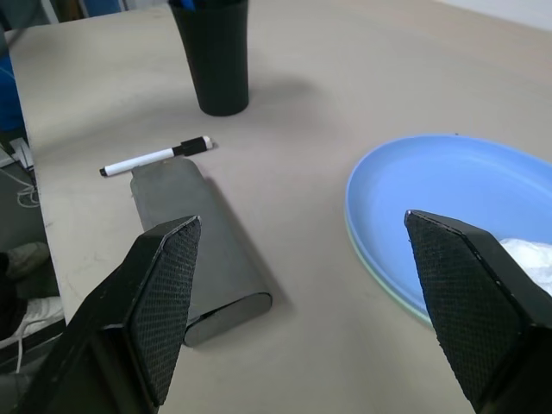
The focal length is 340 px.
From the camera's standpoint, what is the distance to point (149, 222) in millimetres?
245

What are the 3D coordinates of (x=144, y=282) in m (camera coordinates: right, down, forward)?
(-0.024, 0.014, 0.064)

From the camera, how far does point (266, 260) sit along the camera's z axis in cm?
25.6

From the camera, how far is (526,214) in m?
0.27

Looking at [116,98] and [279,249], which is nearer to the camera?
[279,249]

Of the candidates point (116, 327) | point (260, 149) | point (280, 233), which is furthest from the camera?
point (260, 149)

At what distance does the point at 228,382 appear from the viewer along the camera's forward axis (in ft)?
0.65

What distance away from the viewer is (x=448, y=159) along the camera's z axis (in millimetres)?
316

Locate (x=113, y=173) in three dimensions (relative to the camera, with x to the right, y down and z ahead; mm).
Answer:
(-156, -33, 336)

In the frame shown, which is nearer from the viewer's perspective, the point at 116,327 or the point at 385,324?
the point at 116,327

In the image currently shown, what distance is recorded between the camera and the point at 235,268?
0.22m

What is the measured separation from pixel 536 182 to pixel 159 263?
1.105ft

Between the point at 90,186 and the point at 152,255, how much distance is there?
0.30 metres

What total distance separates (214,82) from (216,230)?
20.1 centimetres

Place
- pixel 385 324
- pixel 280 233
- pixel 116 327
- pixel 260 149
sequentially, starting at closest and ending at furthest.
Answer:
pixel 116 327
pixel 385 324
pixel 280 233
pixel 260 149

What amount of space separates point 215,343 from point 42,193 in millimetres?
238

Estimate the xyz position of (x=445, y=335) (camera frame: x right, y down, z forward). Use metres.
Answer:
(0.042, 0.031, 0.080)

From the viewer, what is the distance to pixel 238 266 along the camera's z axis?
221 mm

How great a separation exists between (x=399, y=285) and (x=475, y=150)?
0.19 metres

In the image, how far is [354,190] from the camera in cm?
27.1

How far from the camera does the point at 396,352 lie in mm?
201

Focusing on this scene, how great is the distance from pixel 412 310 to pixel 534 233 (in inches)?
4.92

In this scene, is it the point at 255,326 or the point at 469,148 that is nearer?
the point at 255,326
